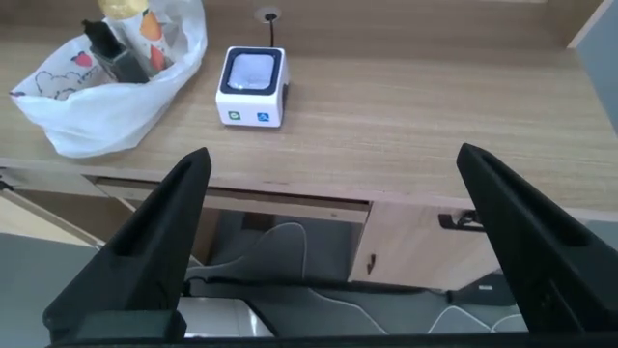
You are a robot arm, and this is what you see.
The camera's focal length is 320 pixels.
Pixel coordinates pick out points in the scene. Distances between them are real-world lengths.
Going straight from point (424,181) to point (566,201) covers 7.4 inches.
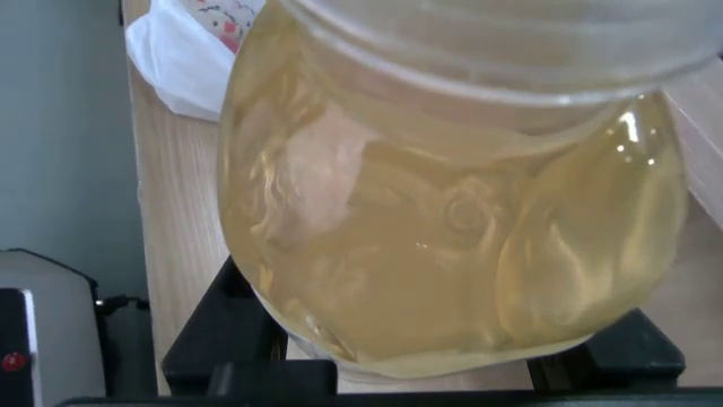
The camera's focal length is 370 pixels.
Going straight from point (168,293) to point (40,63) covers 51.3 inches.
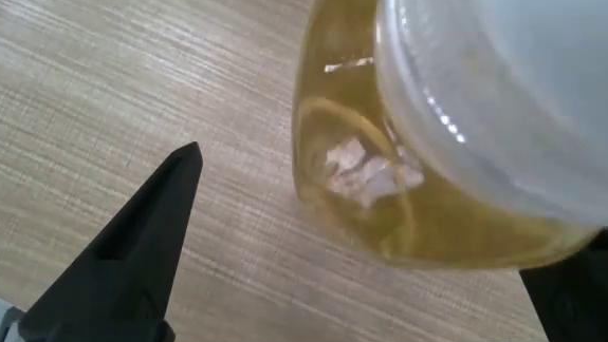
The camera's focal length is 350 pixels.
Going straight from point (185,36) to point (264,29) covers 1.8 inches.
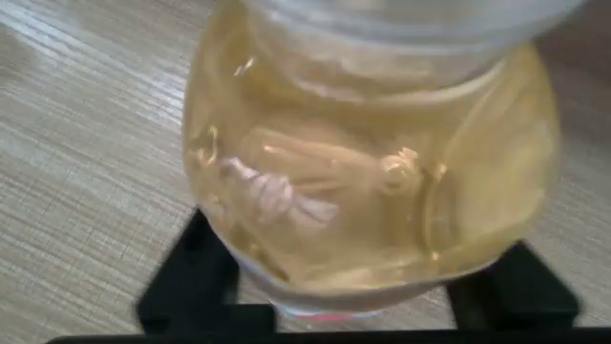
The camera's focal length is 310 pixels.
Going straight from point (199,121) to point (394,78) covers 4.8 inches.
